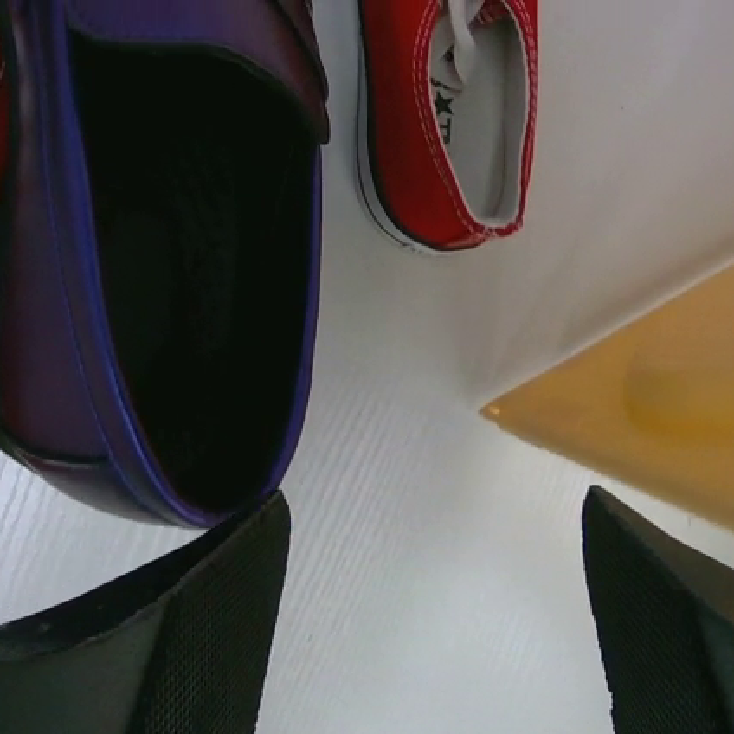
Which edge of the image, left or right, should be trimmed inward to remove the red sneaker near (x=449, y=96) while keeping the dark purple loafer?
right
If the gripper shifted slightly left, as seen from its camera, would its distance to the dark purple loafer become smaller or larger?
smaller
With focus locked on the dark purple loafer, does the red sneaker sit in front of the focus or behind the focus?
behind the focus
